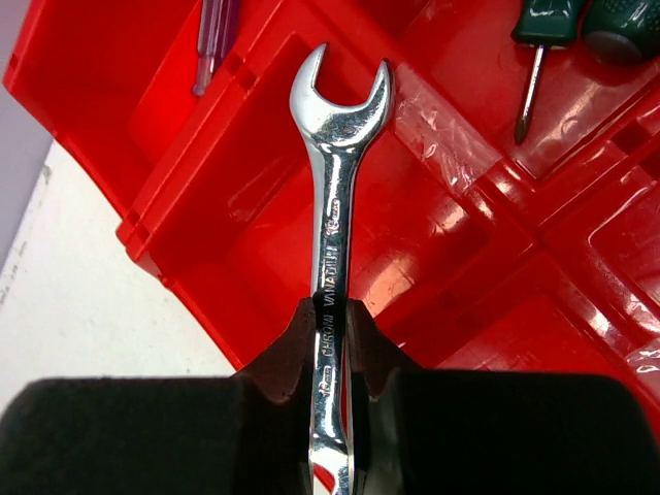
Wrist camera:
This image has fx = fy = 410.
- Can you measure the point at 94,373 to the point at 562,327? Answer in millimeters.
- roughly 374 mm
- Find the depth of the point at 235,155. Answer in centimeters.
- The point at 235,155 sits about 18.3 cm away.
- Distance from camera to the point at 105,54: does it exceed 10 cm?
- yes
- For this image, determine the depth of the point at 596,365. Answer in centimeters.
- Somewhere near 12.0 cm.
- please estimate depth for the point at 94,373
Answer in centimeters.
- Roughly 35.4 cm from the viewpoint.
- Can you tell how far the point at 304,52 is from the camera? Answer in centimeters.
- I'd say 15.2 cm.
